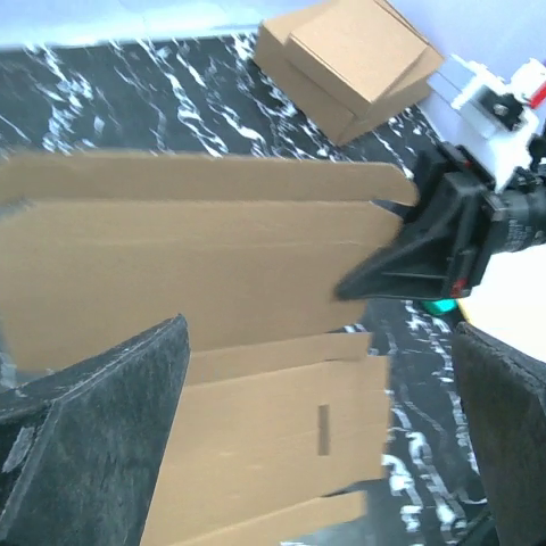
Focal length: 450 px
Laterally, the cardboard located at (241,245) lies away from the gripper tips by five centimetres left.
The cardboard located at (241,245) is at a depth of twenty-seven centimetres.
